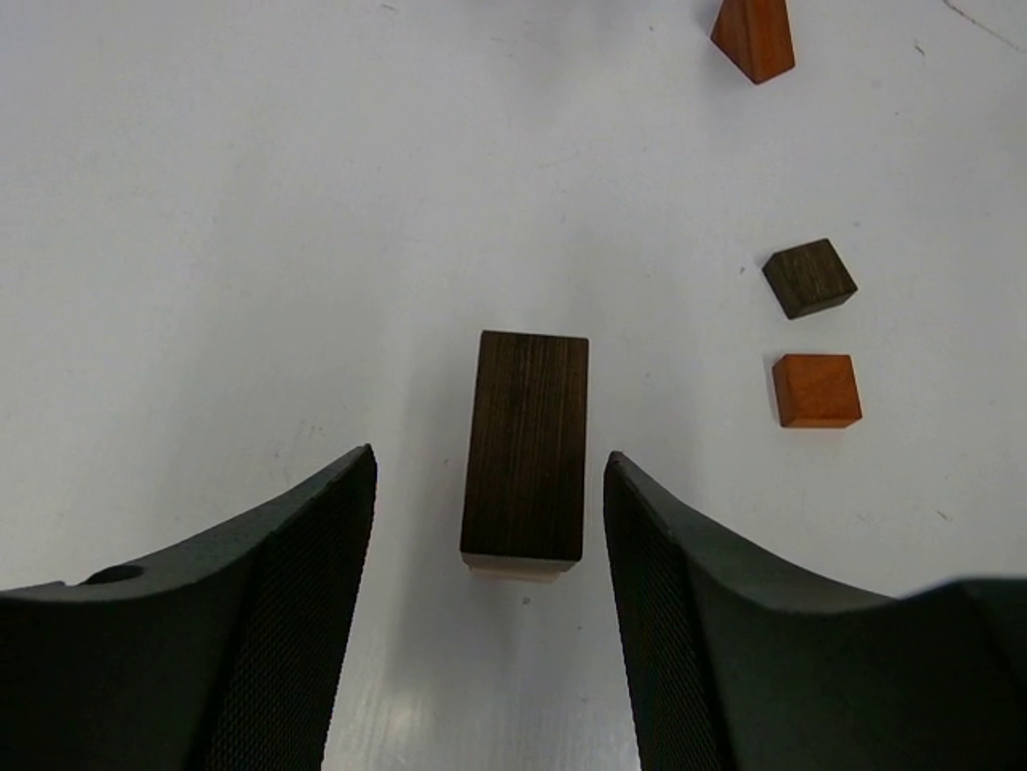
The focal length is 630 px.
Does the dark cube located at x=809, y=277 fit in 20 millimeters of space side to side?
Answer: No
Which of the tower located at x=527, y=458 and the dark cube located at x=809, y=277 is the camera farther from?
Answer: Looks like the dark cube.
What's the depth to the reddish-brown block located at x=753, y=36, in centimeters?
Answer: About 33.5 centimeters from the camera.
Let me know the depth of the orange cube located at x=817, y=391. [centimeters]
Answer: Around 26.6 centimeters.
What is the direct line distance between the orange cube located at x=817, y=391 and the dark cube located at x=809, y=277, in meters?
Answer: Estimated: 0.056 meters.
